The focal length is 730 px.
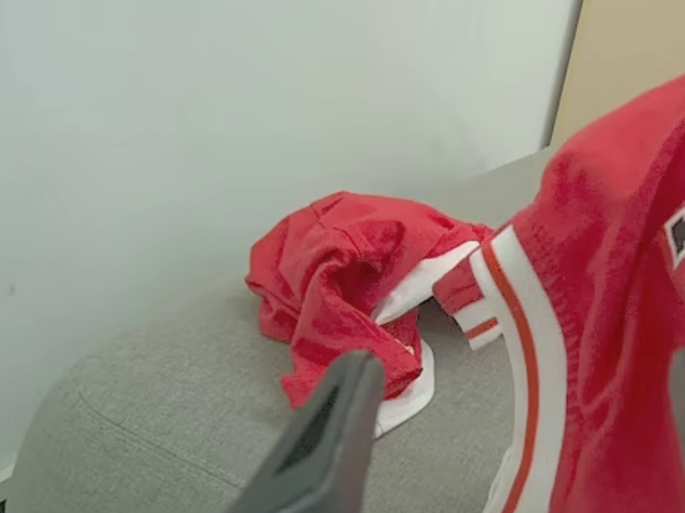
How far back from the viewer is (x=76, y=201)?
2.387ft

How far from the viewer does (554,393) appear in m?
0.186

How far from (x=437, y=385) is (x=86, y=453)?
206 mm

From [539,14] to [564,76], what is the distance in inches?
10.91

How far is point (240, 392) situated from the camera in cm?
44.7

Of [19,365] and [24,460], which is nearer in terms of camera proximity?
[24,460]

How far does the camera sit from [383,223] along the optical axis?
41.4 cm

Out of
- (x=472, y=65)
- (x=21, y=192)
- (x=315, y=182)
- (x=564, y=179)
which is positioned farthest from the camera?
(x=472, y=65)

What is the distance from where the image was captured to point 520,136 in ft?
5.151

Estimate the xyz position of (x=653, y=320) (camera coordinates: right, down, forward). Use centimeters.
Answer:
(7.4, 1.5, 16.1)

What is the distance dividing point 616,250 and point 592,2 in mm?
1552

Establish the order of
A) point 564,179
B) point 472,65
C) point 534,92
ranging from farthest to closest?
1. point 534,92
2. point 472,65
3. point 564,179

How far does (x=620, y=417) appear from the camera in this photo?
17.0 centimetres

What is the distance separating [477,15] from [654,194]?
114.0 centimetres

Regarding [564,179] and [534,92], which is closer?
[564,179]

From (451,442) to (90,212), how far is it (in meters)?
0.473

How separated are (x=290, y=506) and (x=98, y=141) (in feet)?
2.263

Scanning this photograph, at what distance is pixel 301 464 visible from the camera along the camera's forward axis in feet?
0.288

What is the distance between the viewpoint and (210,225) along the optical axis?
88.0 cm

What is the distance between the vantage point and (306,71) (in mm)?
927

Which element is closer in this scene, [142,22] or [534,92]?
[142,22]

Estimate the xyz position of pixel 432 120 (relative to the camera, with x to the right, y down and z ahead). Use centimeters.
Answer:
(15.3, -22.7, 122.2)

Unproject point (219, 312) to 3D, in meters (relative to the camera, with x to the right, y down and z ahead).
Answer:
(-0.081, 0.039, 0.519)
